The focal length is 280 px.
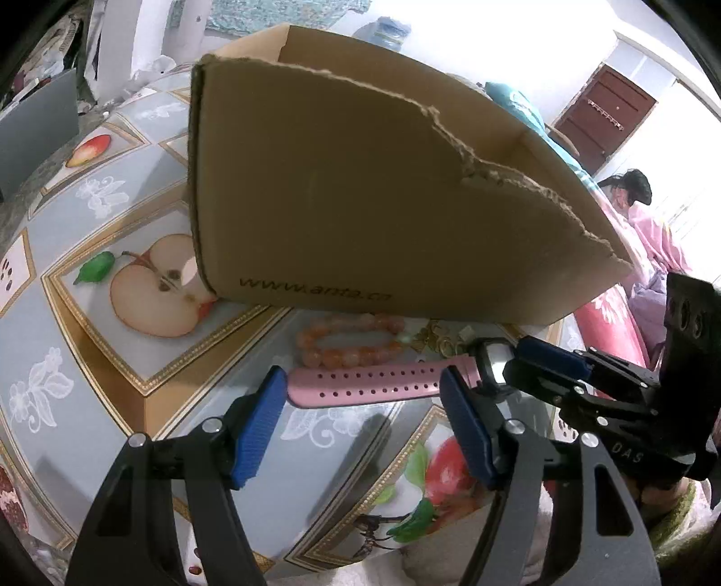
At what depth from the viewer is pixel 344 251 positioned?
10.8cm

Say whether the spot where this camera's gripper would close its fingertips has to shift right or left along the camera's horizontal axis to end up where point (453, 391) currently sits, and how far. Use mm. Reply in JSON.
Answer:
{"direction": "right", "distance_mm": 36}

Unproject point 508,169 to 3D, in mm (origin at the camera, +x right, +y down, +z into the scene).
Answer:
(50, -45, 76)

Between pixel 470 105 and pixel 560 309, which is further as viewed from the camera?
pixel 470 105

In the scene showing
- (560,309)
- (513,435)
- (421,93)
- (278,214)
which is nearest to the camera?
(513,435)

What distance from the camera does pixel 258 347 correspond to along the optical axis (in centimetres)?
12.9

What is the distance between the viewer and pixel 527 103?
0.64 m

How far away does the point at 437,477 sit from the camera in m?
0.13

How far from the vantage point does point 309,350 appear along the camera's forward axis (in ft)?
0.45

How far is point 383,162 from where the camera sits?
0.236 ft

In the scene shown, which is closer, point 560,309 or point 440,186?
point 440,186

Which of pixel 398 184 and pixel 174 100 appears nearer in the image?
pixel 398 184

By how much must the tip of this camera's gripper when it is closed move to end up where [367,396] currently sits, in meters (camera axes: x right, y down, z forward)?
(0.004, 0.012, 0.006)

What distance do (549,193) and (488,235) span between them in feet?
0.11

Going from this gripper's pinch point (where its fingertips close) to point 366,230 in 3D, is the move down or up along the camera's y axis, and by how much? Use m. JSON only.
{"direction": "up", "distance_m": 0.061}

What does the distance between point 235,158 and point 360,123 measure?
3.6 centimetres

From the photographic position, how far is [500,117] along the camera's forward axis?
260 millimetres

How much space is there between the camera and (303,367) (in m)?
0.13

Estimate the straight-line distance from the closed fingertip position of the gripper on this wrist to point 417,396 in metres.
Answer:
0.04

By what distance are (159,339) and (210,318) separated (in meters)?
0.03

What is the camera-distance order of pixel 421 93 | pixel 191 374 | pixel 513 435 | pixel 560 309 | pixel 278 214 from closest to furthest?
pixel 513 435
pixel 278 214
pixel 191 374
pixel 560 309
pixel 421 93

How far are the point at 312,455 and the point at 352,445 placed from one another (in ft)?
0.07

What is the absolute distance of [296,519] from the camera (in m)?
0.09

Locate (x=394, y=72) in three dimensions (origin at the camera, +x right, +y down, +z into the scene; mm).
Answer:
(36, -245, 217)

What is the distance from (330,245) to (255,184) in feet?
0.13

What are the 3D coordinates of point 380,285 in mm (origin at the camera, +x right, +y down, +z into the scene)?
(9, -9, 133)

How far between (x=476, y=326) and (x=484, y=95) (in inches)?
10.90
